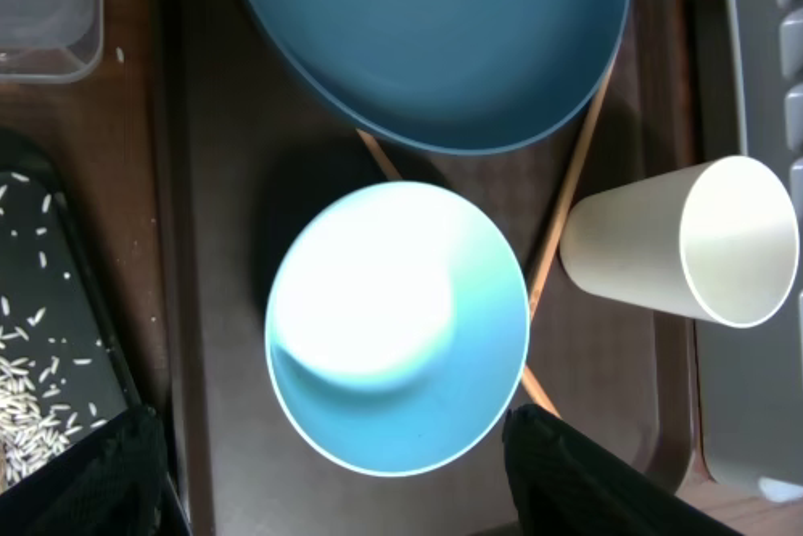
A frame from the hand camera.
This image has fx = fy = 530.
(1) Sideways, where's the wide blue dish at (454, 47) compared to the fingertips?
A) right 6.5 centimeters
B) left 6.5 centimeters
Solution: A
(2) Left of the end effector or right of it, where's the pale-blue bowl at (390, 420)?
A) right
B) left
Solution: A
(3) In the eye-in-hand camera, how far vertically is the wide blue dish at (454, 47) from the gripper's approach line?
A) down 4.6 centimeters
B) up 4.6 centimeters
Solution: B
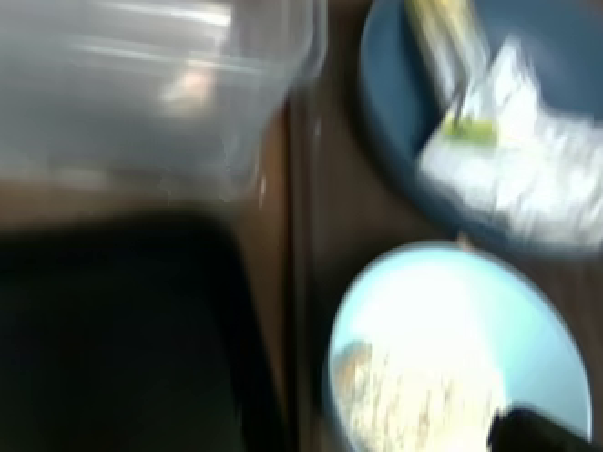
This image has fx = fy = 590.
(4) Sideways, where's the black tray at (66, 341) compared to the fingertips?
A) right 7.6 centimeters
B) left 7.6 centimeters
Solution: B
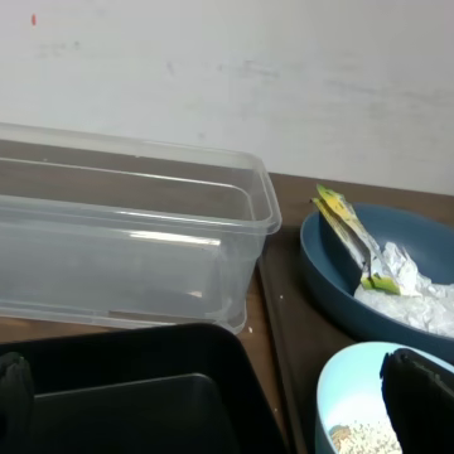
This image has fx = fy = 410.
(5) Sideways, where's the wide blue dish at (452, 259) compared to the fingertips?
A) left 25.0 centimeters
B) right 25.0 centimeters
Solution: B
